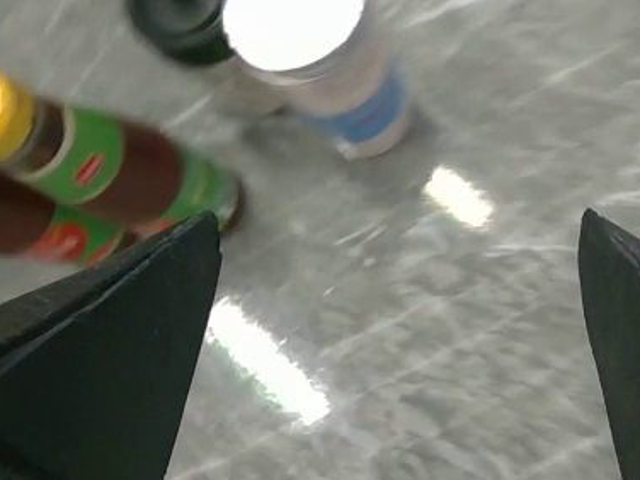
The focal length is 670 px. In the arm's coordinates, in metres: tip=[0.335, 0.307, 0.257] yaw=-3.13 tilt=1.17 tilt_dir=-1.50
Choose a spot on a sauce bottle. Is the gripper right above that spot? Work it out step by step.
Sauce bottle: at (108, 165)
Where the gripper would land: (471, 300)
Error right in the picture ≈ -0.140 m
Error up in the picture ≈ 0.046 m
Picture right, in the arm's axes = (cos(yaw), sin(yaw)) = (cos(-3.13), sin(-3.13)) = (-1.000, -0.012)
Picture up, in the arm's axes = (-sin(yaw), cos(yaw)) = (0.012, -1.000)
Move = error right × picture right + error up × picture up = -0.140 × (-1.000, -0.012) + 0.046 × (0.012, -1.000) = (0.141, -0.044) m
New position = tip + move = (0.335, 0.307) + (0.141, -0.044) = (0.476, 0.263) m
Distance to move = √(0.141² + (-0.044)²) = 0.148 m
Lined up (within 0.02 m)? 0.148 ≥ 0.02, so no
